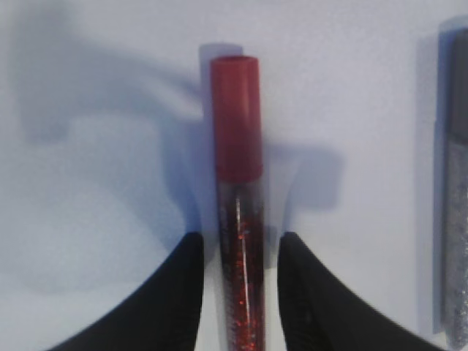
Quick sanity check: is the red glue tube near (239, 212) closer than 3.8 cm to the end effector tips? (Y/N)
Y
